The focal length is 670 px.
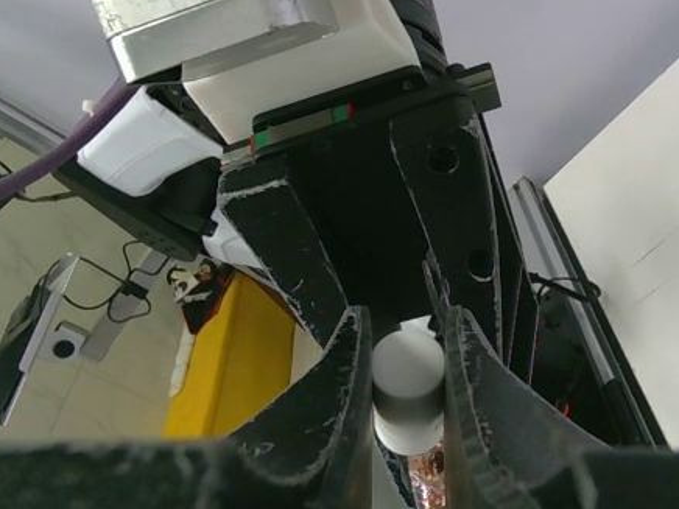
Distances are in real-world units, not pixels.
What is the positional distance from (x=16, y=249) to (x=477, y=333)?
10.364ft

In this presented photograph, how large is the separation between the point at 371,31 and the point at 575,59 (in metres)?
0.624

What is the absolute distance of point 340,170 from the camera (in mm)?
185

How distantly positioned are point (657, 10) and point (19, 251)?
285.1cm

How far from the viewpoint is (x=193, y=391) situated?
2.882 meters

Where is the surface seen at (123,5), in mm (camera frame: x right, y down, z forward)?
(-42, -49, 136)

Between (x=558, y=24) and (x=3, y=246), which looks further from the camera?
(x=3, y=246)

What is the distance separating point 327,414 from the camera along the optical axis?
8.7 centimetres

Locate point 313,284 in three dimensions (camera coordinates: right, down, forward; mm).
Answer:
(-7, 8, 193)

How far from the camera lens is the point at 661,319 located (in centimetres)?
51.6

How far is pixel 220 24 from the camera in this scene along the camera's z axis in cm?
13.5

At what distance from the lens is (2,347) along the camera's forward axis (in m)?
0.719

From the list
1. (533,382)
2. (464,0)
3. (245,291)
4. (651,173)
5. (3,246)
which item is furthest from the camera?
(245,291)

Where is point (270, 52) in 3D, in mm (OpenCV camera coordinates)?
(-17, -51, 171)

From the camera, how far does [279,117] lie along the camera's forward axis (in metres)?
0.185

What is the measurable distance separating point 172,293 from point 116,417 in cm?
78.6

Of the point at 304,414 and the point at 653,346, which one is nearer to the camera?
the point at 304,414

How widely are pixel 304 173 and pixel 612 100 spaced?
659 millimetres

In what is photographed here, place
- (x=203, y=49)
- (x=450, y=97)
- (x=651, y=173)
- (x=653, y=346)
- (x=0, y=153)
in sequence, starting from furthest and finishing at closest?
(x=0, y=153), (x=651, y=173), (x=653, y=346), (x=450, y=97), (x=203, y=49)

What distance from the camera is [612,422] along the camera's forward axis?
50.5 cm

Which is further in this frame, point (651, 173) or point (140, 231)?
point (651, 173)

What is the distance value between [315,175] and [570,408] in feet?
1.434

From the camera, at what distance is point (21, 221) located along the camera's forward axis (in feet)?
10.053
